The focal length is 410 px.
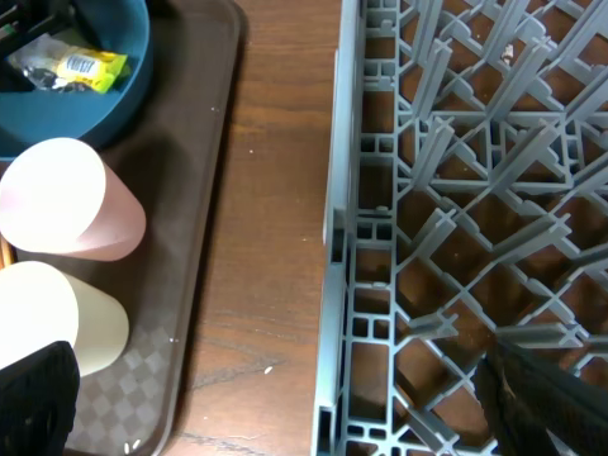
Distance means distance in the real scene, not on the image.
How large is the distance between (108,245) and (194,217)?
7.1 centimetres

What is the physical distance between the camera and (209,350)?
11.67 inches

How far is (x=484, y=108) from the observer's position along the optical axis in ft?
1.02

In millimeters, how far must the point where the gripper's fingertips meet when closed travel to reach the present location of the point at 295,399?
207

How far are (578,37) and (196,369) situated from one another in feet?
1.18

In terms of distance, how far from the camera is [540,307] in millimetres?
266

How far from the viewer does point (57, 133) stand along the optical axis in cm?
35.3

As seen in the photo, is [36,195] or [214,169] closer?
[36,195]

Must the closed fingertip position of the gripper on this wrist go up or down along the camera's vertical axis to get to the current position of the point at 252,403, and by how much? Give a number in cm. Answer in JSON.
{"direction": "down", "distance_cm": 8.8}

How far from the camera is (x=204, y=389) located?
28.9cm

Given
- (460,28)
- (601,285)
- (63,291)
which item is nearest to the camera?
(63,291)

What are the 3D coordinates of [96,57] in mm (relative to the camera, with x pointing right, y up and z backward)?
(-179, 147, -338)

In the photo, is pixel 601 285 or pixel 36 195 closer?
pixel 36 195

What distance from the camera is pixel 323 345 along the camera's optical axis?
0.638ft

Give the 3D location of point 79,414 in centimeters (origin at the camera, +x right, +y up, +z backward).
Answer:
(-16.6, -13.8, -28.9)

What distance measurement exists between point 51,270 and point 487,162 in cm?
29.5

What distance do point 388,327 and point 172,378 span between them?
15.6 centimetres

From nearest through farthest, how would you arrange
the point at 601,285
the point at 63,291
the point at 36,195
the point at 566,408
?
1. the point at 566,408
2. the point at 63,291
3. the point at 36,195
4. the point at 601,285

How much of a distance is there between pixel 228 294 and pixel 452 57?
256 mm

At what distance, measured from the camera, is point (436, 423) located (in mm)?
201

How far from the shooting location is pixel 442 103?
324mm

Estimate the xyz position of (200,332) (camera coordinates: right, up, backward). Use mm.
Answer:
(-77, -78, -300)

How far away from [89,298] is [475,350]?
0.25m

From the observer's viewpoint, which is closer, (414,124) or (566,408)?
(566,408)

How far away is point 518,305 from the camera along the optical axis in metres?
0.28

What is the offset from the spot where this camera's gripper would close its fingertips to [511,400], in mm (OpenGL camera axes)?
(49, 0, 10)

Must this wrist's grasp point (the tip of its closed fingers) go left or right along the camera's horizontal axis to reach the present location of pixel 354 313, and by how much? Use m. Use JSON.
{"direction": "right", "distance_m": 0.041}
